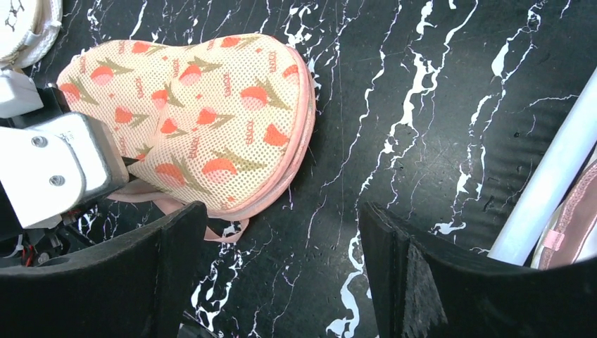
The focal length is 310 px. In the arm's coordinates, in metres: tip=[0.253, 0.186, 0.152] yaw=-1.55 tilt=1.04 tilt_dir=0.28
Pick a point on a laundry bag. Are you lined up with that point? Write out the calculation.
Laundry bag: at (211, 134)
Spot straight below the gripper: (346, 206)
Gap right in the image ≈ -0.105 m
Gap up in the image ≈ 0.063 m
Image right, in the arm's axes = (cos(yaw), sin(yaw)) = (cos(-1.55), sin(-1.55)) = (0.021, -1.000)
Image up, in the arm's axes = (-sin(yaw), cos(yaw)) = (1.000, 0.021)
Move = gap right × image right + gap up × image up = -0.105 × (0.021, -1.000) + 0.063 × (1.000, 0.021) = (0.061, 0.106) m
Goal = tip + move = (0.253, 0.186) + (0.061, 0.106) = (0.314, 0.292) m
Distance to move = √(0.061² + 0.106²) = 0.122 m
Lined up (within 0.02 m)? 0.122 ≥ 0.02, so no
